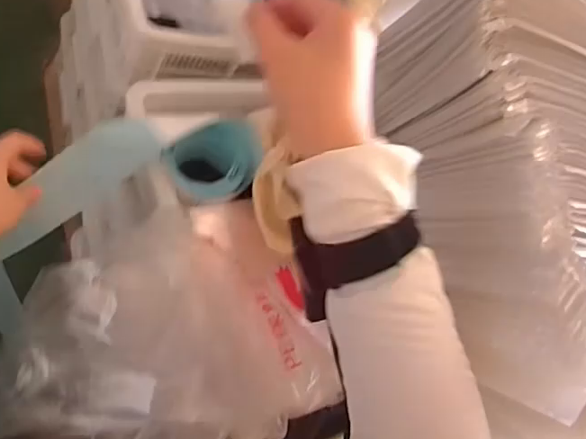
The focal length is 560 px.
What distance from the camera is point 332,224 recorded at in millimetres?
296

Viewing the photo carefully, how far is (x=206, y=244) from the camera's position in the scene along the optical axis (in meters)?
0.464

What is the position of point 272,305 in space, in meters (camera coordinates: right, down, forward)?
(-0.015, 0.068, 0.440)

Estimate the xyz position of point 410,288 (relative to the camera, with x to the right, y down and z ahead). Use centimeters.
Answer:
(6.4, 3.7, 29.2)

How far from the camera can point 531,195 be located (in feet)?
1.170

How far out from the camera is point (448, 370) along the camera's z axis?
290 millimetres

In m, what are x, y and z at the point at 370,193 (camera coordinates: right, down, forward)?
(0.041, -0.013, 0.288)

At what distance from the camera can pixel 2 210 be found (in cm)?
36.5

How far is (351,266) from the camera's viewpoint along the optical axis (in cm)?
31.3

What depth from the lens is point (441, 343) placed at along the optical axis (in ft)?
0.956

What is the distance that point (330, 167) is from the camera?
0.286 metres

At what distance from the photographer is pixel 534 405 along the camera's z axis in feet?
0.966
